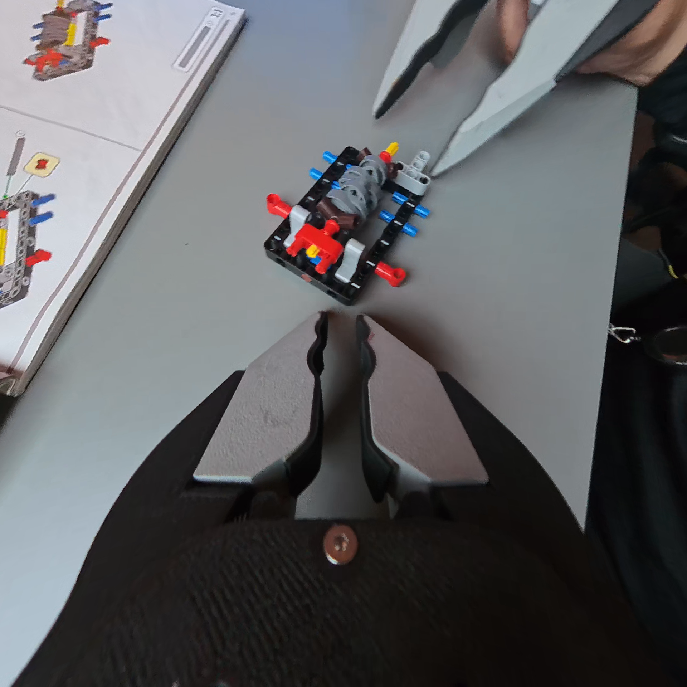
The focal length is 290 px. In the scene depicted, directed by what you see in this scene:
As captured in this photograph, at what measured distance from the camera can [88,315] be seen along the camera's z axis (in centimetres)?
14.4

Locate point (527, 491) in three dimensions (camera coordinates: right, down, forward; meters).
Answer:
(0.039, 0.032, 0.062)

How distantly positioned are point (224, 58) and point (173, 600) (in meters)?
0.280

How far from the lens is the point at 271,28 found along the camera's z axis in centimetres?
20.3

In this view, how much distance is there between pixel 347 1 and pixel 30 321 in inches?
11.78

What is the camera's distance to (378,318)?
0.518 ft

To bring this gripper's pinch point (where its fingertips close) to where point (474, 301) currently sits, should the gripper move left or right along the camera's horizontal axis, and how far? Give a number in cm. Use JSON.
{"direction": "right", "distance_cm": 7.6}

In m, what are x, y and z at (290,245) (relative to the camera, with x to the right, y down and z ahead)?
(-0.025, -0.046, 0.137)

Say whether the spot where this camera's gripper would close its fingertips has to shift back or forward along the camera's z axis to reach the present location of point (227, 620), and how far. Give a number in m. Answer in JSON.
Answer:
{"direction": "back", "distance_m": 0.110}

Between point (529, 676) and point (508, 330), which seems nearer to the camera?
point (529, 676)

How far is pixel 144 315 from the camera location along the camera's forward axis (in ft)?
0.479

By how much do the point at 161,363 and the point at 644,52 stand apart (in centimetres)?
33.9

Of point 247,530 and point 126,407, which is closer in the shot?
point 247,530

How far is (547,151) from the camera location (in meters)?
0.199

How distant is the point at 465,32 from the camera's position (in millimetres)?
175

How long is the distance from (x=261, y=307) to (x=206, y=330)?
3.0 cm

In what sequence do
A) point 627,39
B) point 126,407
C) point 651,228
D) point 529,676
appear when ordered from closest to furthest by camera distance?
point 529,676 → point 126,407 → point 627,39 → point 651,228

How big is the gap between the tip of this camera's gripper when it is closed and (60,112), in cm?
19.9

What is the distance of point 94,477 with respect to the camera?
12.6cm

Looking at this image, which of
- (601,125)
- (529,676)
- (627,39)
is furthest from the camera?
(601,125)

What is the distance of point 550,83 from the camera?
0.456 ft

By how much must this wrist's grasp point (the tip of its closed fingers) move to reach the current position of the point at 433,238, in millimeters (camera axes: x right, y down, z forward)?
(54, -48, 22)

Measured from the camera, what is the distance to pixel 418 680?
3.7 centimetres

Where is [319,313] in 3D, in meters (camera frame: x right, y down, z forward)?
(-0.011, -0.013, 0.130)

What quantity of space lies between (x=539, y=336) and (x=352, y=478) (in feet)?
0.427

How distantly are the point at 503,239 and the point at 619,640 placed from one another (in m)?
0.183

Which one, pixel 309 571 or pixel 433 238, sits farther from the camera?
pixel 433 238
